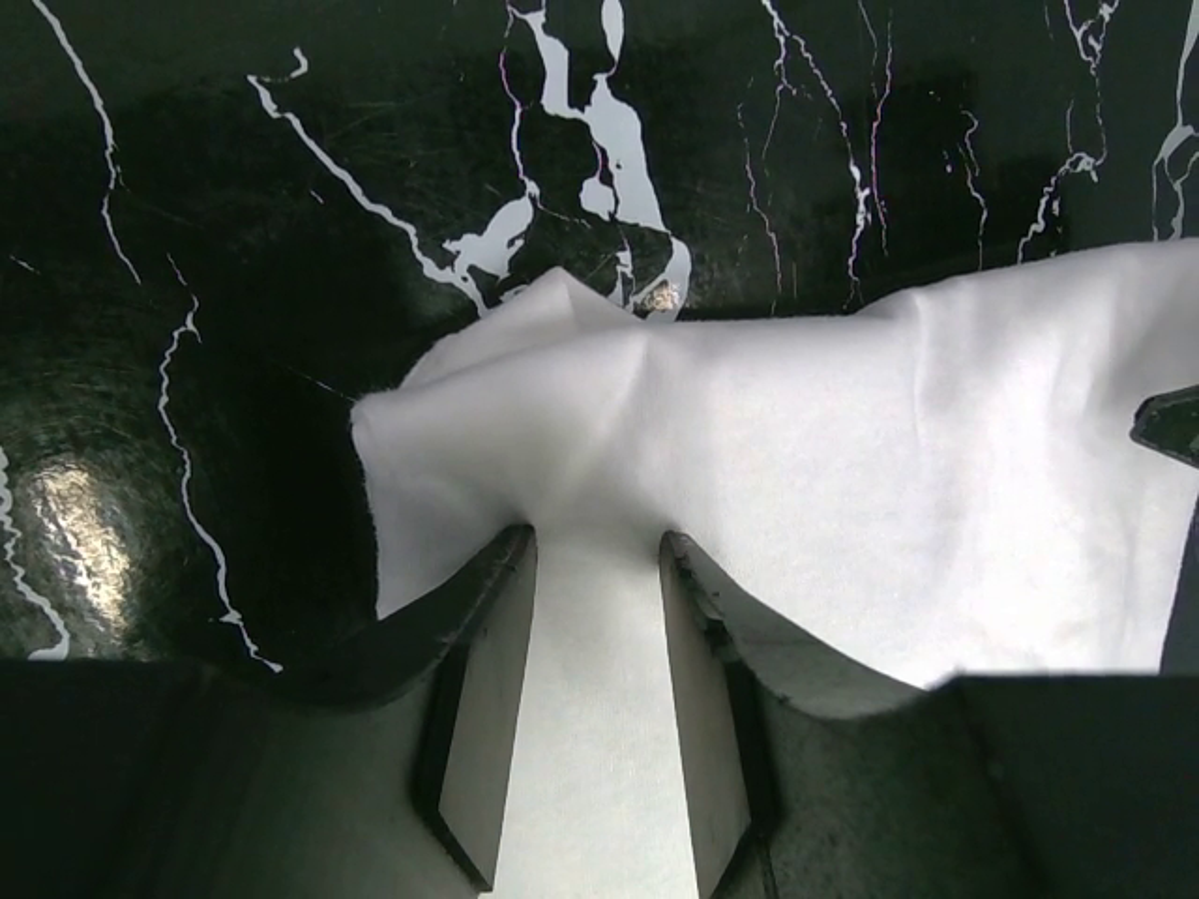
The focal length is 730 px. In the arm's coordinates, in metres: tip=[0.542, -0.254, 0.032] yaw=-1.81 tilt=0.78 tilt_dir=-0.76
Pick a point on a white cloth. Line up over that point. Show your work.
White cloth: pixel (913, 469)
Spot straight below the gripper: (592, 550)
Offset right in the image ≈ 0.072 m
Offset up in the image ≈ 0.014 m
Image right, in the arm's axes = (cos(yaw), sin(yaw)) = (cos(-1.81), sin(-1.81)) = (-0.237, -0.972)
Image up, in the arm's axes = (-sin(yaw), cos(yaw)) = (0.972, -0.237)
Move = offset right * image right + offset up * image up = 0.072 * (-0.237, -0.972) + 0.014 * (0.972, -0.237) = (-0.003, -0.073) m
New position = tip + move = (0.542, -0.254) + (-0.003, -0.073) = (0.539, -0.327) m
Length of the move = sqrt((-0.003)^2 + (-0.073)^2) = 0.073 m
Lined up before the move (within 0.02 m)? 0.073 >= 0.02, so no
